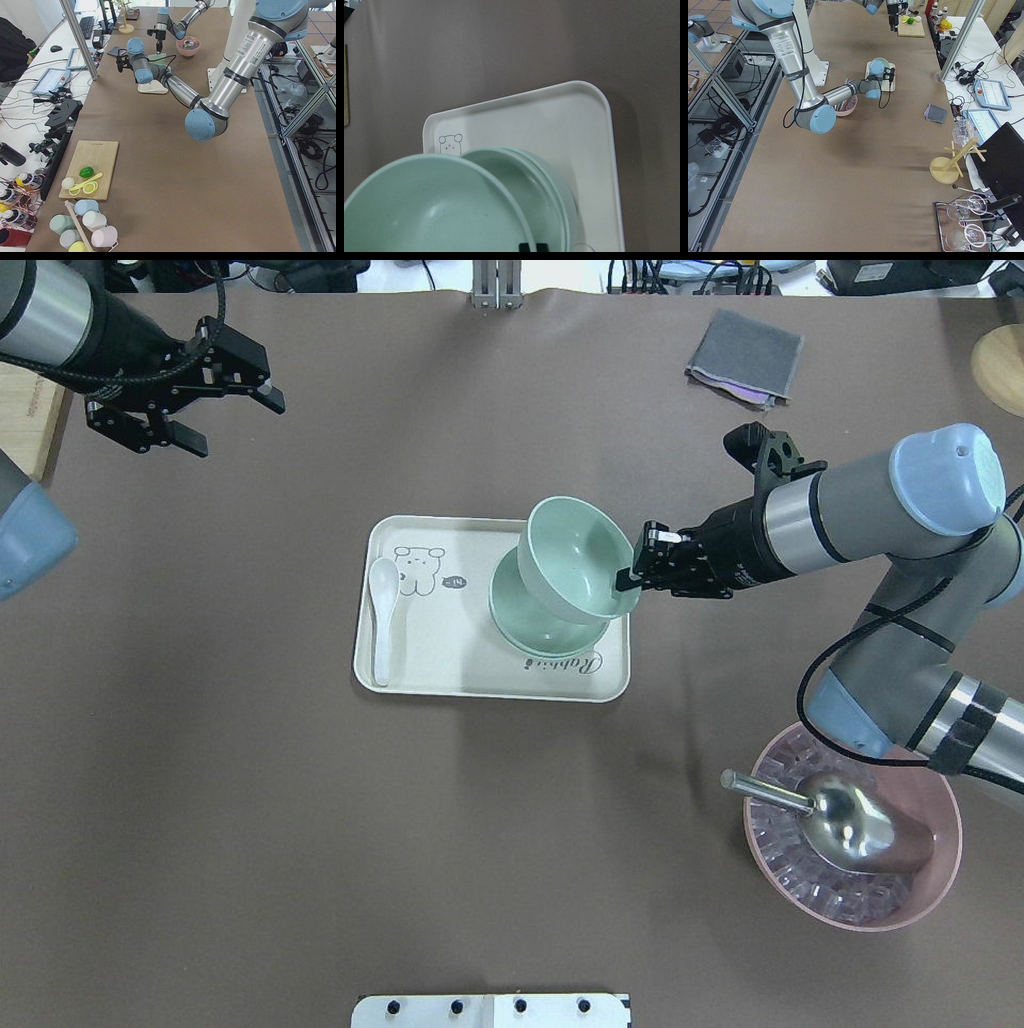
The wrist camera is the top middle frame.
measured distance the spot at pixel (360, 23) to the held bowl at (433, 210) (inches): 24.9
nearer of the spot at pixel (560, 28) and the spot at pixel (348, 199): spot at pixel (348, 199)
viewer distance to the spot at pixel (550, 63) (inches): 10.3
